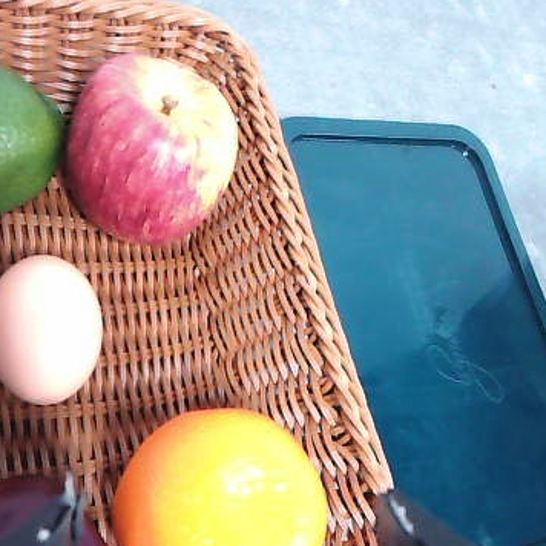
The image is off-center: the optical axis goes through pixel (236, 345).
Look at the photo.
Query: Find the pale egg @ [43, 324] in the camera frame (x right, y down, z forward) and report its coordinates in inches.
Result: (-2.8, -0.3, 10.2)
Query: Taking the camera as the origin, where is the red apple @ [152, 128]? Express it as x, y, z in inches along x right, y down, z forward.
Result: (-1.3, -3.3, 10.7)
